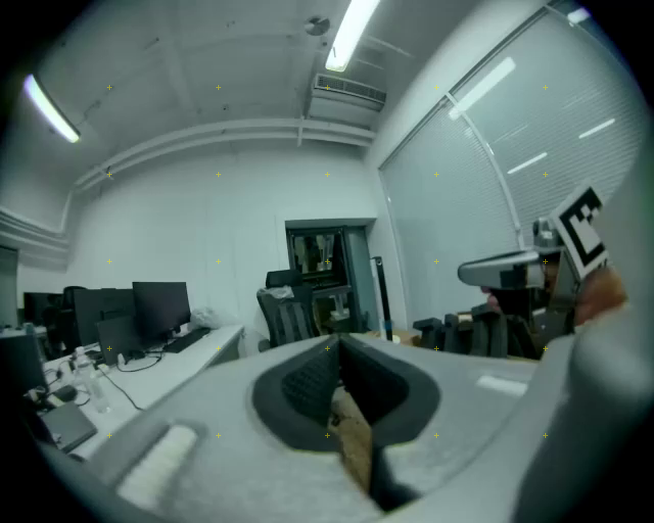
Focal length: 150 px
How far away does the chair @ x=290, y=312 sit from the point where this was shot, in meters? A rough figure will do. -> about 1.2 metres
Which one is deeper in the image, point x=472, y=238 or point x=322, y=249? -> point x=322, y=249
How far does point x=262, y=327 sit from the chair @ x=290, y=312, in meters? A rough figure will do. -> about 0.5 metres
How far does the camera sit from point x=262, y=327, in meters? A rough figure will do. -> about 1.4 metres
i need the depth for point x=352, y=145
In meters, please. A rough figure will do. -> about 2.1 metres
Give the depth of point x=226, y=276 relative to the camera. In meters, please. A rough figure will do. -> about 1.4 metres
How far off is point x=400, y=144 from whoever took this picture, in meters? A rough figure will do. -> about 1.3 metres
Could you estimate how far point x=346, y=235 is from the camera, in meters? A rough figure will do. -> about 2.0 metres
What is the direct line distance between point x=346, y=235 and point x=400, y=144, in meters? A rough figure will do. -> about 1.2 metres
